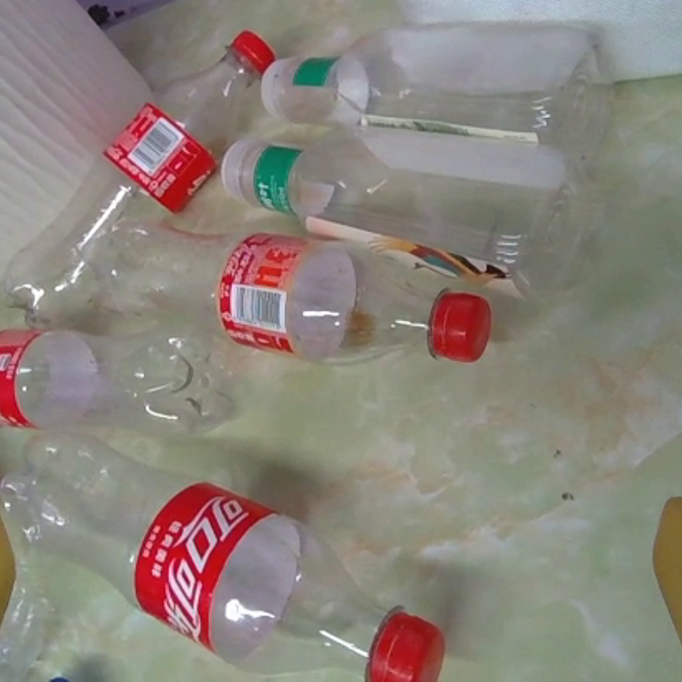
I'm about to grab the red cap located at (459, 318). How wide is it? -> roughly 2.6 centimetres
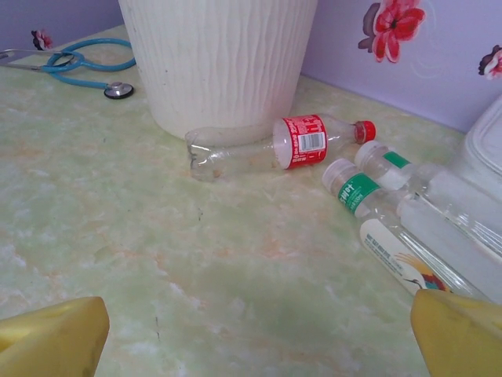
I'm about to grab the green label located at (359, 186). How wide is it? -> roughly 2.6 centimetres
